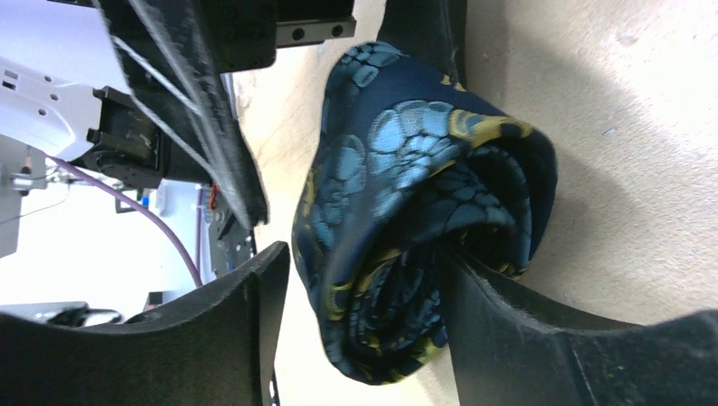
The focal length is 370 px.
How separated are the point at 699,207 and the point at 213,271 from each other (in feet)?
1.520

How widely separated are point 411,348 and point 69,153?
14.83 inches

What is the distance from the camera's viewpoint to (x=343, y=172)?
0.390 ft

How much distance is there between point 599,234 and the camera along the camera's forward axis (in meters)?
0.115

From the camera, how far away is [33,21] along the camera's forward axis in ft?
1.771

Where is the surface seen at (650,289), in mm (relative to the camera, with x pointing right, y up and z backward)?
(81, -23, -104)

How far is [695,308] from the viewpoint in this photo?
0.314 feet

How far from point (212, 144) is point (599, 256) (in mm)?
124

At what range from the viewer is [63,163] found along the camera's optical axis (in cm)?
35.6

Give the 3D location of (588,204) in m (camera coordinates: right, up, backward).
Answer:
(0.072, 0.002, -0.119)

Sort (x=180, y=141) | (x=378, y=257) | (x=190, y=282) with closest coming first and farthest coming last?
(x=378, y=257), (x=180, y=141), (x=190, y=282)

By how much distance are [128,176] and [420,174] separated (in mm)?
395

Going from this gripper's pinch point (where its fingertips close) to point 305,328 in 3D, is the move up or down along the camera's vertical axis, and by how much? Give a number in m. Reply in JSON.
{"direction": "down", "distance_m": 0.073}

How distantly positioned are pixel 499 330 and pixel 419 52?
0.118 m

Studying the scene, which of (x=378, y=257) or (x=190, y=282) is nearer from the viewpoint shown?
(x=378, y=257)

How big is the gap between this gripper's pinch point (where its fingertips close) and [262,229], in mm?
228

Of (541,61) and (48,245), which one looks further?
(48,245)

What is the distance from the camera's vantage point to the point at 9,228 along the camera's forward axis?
1.034 metres

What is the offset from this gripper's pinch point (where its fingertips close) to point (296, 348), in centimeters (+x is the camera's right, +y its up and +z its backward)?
(-5.1, -9.1, -13.0)

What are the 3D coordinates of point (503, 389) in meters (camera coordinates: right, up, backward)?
(0.029, -0.039, -0.078)

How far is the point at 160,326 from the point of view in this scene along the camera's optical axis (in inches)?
2.45

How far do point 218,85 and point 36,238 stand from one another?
9.205 feet

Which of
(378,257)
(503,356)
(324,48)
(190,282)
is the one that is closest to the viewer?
(503,356)

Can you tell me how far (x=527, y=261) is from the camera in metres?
0.126

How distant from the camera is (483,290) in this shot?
3.64 inches

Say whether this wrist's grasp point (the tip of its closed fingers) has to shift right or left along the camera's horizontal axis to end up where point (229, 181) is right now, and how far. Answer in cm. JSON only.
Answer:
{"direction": "left", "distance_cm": 4.0}

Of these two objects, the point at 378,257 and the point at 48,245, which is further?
the point at 48,245
